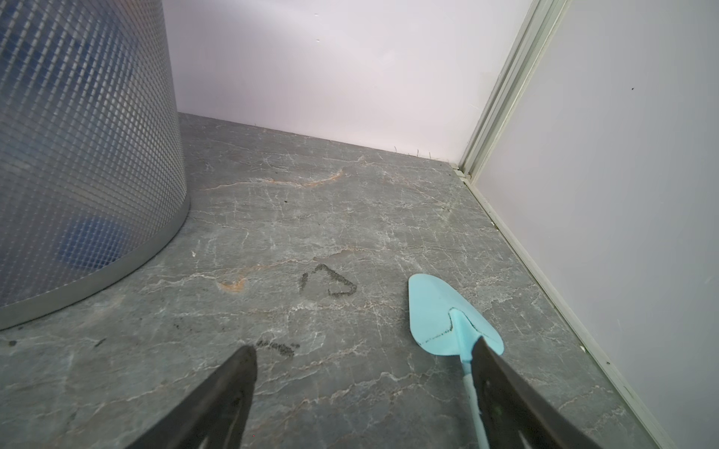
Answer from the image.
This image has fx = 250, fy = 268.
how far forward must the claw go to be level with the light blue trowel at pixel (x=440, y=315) 8 centimetres
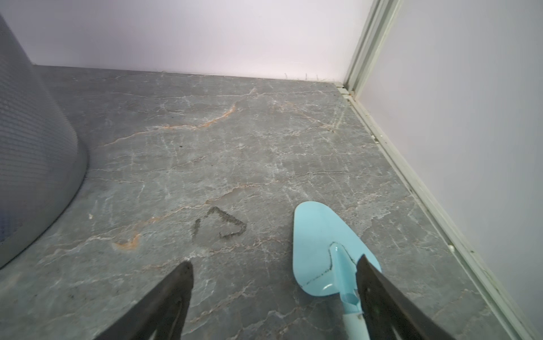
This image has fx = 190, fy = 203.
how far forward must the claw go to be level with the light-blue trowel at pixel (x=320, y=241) 6 centimetres
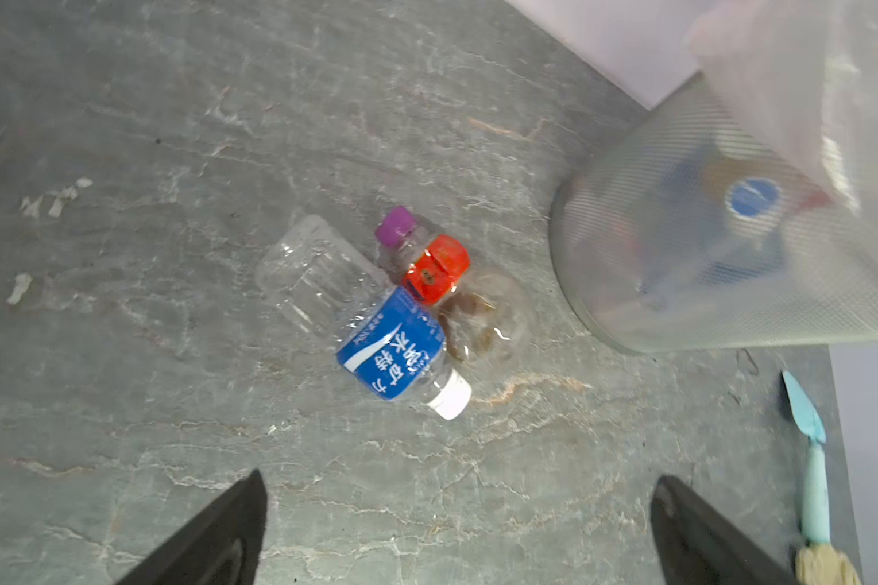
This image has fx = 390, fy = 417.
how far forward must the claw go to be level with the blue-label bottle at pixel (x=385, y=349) 14 centimetres
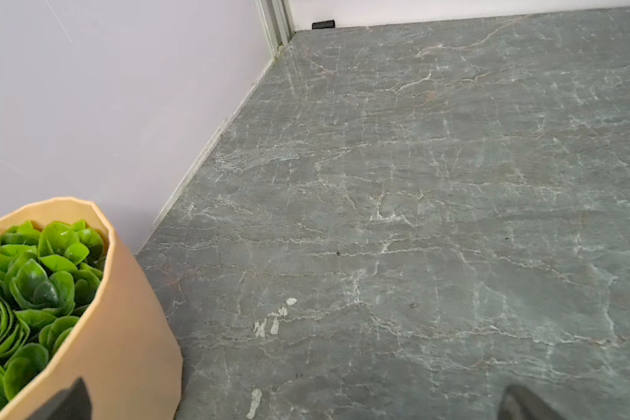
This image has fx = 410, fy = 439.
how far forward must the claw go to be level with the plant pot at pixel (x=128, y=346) 9 centimetres
